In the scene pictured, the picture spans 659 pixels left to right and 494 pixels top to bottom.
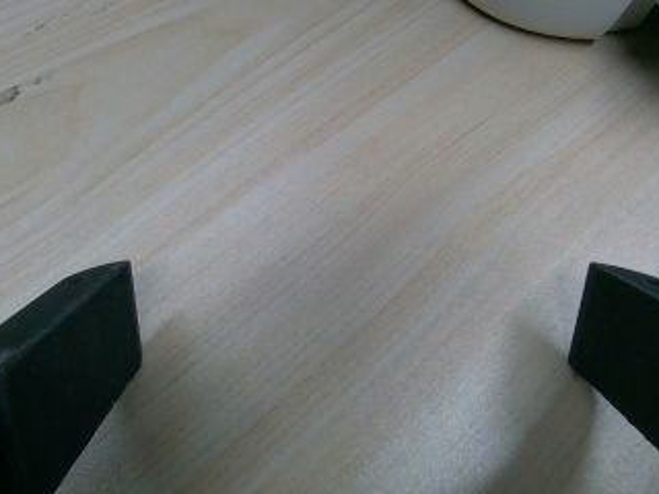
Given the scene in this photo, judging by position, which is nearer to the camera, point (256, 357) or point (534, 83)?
point (256, 357)

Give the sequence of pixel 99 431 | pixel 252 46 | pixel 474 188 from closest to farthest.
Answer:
1. pixel 99 431
2. pixel 474 188
3. pixel 252 46

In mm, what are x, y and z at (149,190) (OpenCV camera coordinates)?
(-48, -15, 118)

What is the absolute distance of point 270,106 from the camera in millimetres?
132

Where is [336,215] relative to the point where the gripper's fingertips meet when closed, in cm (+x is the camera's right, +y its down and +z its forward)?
(-0.4, -1.6, 0.2)

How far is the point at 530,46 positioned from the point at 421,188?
6.9cm

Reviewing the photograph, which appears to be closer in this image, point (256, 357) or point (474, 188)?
point (256, 357)

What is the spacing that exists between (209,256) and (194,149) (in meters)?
0.034

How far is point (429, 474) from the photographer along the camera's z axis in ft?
0.295

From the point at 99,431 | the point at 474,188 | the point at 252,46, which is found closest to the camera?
the point at 99,431

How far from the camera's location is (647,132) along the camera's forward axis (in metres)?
0.131

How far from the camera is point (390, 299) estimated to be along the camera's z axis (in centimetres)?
10.6

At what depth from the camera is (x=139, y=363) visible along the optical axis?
0.093 metres

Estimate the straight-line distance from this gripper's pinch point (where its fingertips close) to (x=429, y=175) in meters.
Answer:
0.035

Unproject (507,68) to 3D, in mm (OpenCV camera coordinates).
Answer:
(55, -56, 141)

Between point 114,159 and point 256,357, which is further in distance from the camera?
point 114,159

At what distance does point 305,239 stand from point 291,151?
0.028 metres

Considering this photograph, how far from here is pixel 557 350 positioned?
0.335 feet

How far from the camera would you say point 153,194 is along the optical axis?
11.7 cm

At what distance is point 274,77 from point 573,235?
9.5 centimetres

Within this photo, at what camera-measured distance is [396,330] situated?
10.3cm

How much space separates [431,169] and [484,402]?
0.199ft

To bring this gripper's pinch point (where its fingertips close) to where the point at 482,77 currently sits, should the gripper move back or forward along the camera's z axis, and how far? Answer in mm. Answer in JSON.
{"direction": "forward", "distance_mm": 25}

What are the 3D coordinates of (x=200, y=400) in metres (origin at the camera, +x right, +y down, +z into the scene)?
(-0.028, 0.033, 0.095)

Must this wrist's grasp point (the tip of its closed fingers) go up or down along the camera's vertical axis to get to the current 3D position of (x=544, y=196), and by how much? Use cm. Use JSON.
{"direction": "up", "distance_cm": 2.1}

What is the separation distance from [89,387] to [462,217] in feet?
0.300

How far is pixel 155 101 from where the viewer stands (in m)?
0.131
